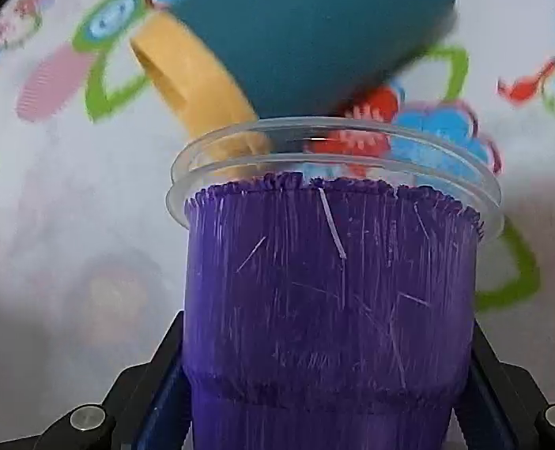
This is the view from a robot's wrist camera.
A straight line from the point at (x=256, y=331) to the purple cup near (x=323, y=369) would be 1.2 cm long.
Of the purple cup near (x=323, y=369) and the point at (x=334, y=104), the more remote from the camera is the point at (x=334, y=104).
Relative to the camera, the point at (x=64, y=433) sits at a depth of 7.3 cm.
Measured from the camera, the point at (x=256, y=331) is 7.7 cm away.
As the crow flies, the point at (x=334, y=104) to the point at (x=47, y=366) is 14.2 cm.
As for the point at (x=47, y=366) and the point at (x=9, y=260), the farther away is the point at (x=9, y=260).
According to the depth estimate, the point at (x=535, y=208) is 13.7 cm from the camera.
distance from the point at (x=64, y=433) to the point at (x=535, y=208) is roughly 14.0 cm
